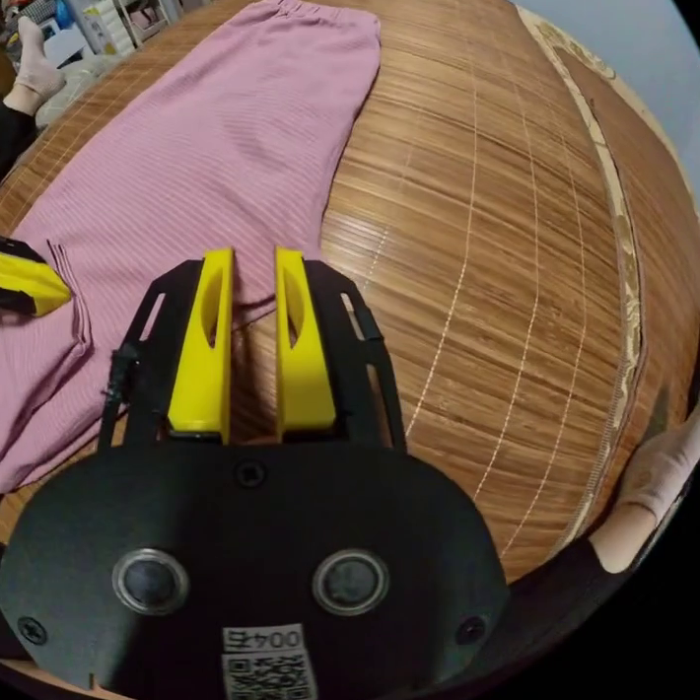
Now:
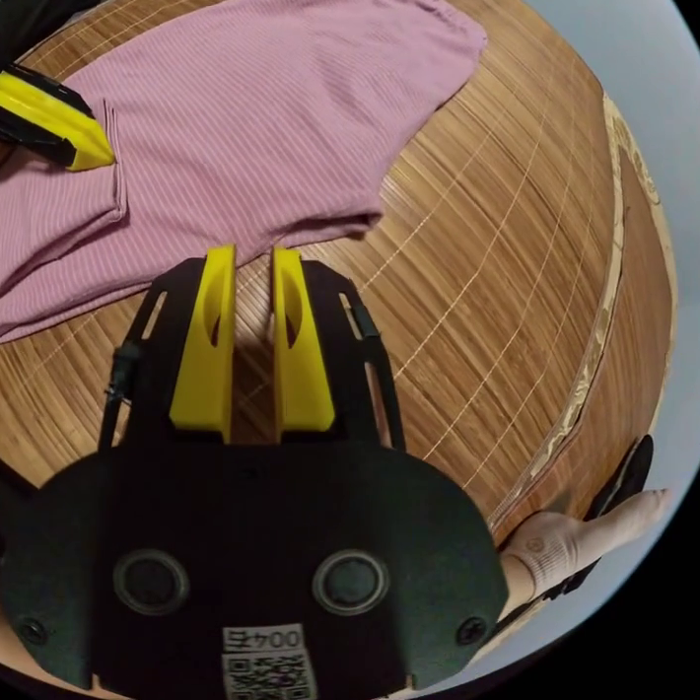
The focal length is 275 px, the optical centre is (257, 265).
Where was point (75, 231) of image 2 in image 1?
[52, 372]
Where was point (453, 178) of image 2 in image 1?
[400, 177]
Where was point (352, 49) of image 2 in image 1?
[252, 100]
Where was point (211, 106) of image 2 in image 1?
[138, 214]
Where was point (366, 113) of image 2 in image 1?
[281, 158]
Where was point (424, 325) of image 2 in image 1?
[427, 348]
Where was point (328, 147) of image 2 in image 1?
[254, 210]
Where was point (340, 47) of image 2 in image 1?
[240, 104]
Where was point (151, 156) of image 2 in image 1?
[99, 281]
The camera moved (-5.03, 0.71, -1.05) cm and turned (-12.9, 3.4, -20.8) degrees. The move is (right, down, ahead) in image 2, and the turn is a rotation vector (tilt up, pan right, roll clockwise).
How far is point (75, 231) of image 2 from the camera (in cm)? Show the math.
In image 1: (52, 372)
Lens distortion: too large to triangulate
Estimated depth ≈ 19.1 cm
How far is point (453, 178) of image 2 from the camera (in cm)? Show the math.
In image 1: (400, 177)
Lens distortion: too large to triangulate
Estimated depth ≈ 23.5 cm
